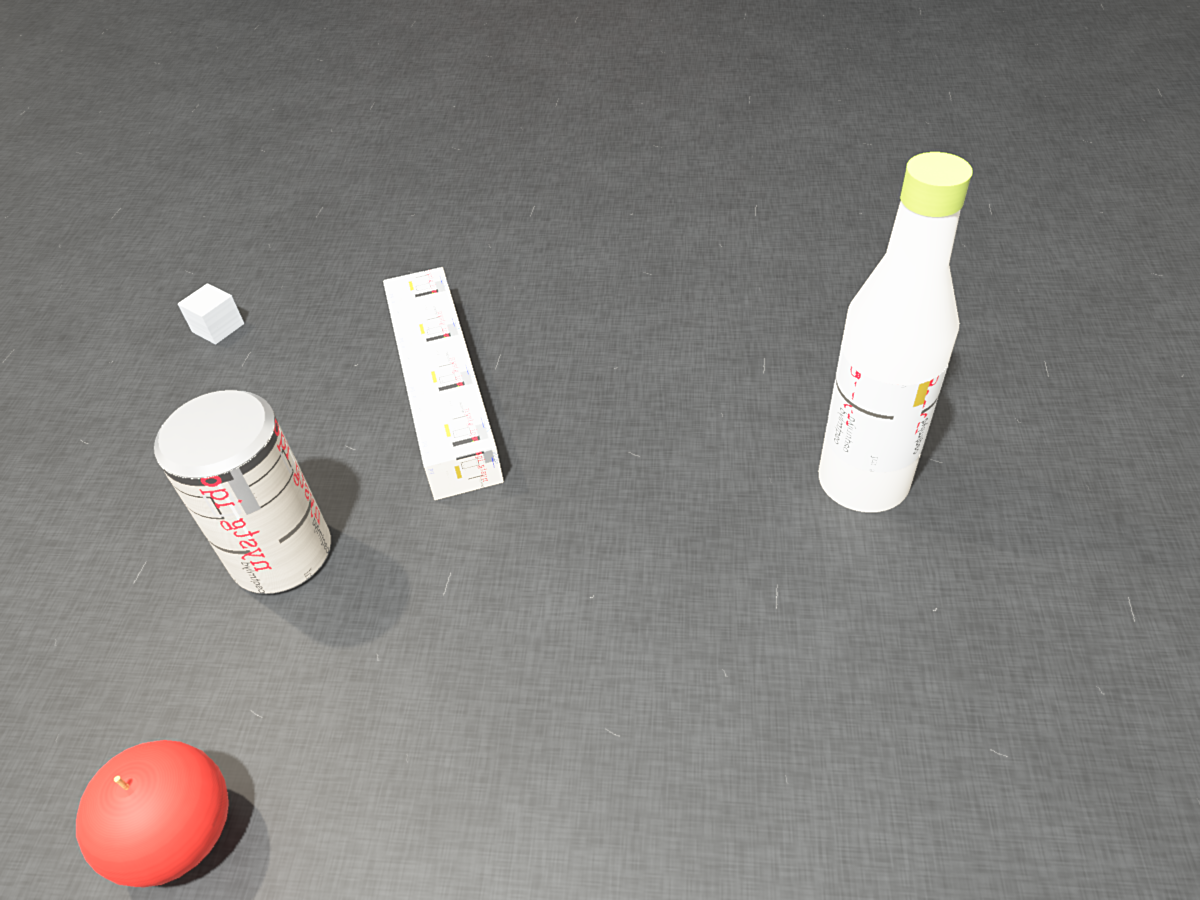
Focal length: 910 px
In camera coordinates, the surface at x=934, y=347 has a depth of 19.2 inches.
The surface at x=419, y=356 appears at a camera distance of 26.1 inches.
The camera's distance to the cube located at x=211, y=313 comes out to 28.6 inches.
Of the two, the box located at x=441, y=386 and the bottle located at x=897, y=345, the farther is the box.
Of the can located at x=244, y=489 and the surface at x=722, y=535, the one farther from the camera is the surface at x=722, y=535.
